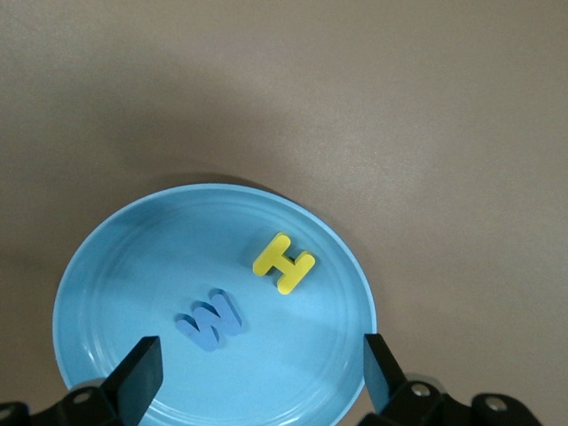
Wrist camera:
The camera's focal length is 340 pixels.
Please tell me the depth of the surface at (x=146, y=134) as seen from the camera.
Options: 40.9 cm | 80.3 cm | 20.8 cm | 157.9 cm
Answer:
20.8 cm
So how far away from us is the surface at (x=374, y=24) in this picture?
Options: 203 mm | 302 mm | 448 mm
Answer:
203 mm
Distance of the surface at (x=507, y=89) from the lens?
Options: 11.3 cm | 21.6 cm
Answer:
21.6 cm
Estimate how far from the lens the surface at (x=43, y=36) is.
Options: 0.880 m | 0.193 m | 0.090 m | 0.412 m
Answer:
0.193 m
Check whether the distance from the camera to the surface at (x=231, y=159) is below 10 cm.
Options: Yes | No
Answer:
No
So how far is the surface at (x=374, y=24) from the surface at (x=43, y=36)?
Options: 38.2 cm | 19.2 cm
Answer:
19.2 cm
